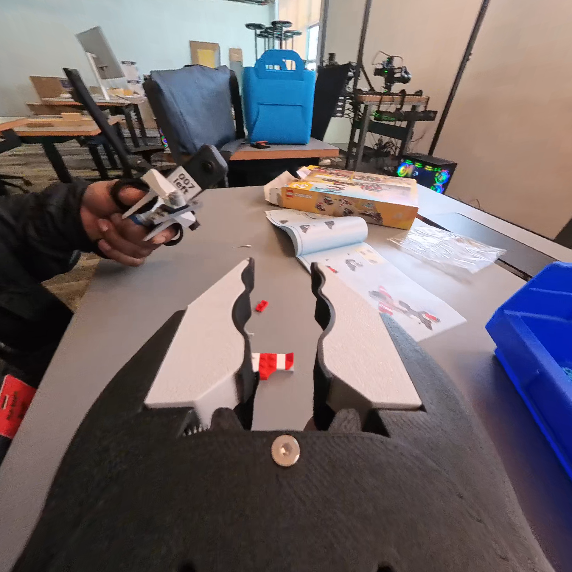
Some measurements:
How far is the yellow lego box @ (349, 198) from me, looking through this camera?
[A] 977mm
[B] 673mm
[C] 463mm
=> [C] 463mm
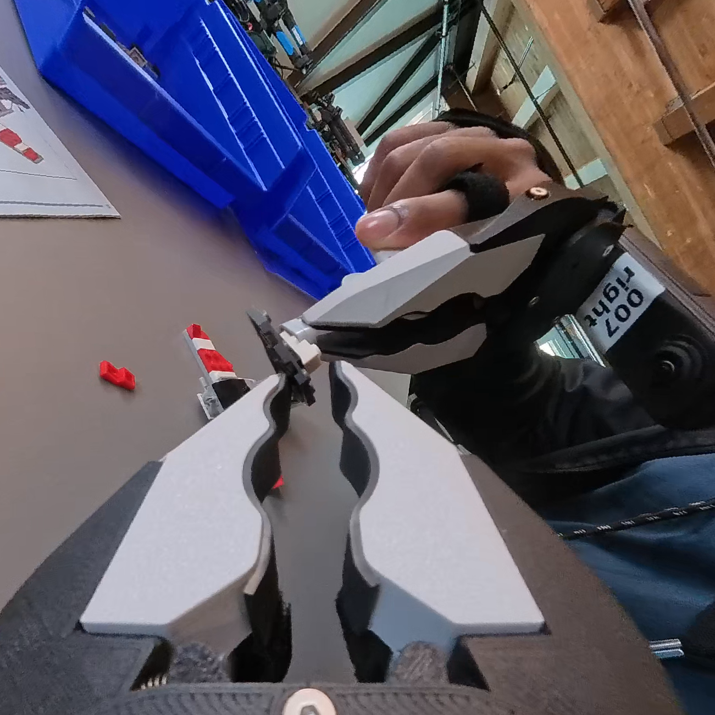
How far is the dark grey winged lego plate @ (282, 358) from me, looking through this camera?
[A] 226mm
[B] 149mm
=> [B] 149mm
